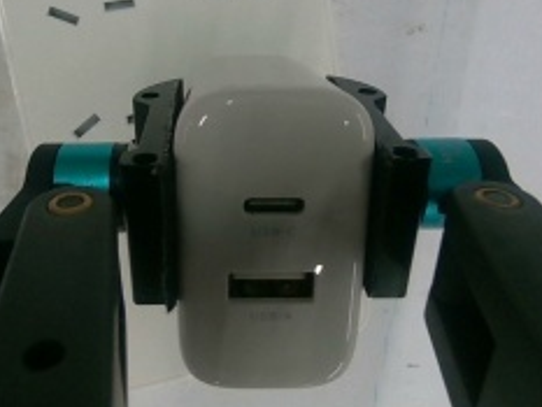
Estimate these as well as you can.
Query: Give me the width of the white USB charger near <268, 231>, please. Give it in inches. Format: JSON
Result: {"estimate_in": 1.3}
Query: Looking at this picture, how long is the white USB charger near <268, 231>, in inches? Format: JSON
Result: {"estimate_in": 2.5}
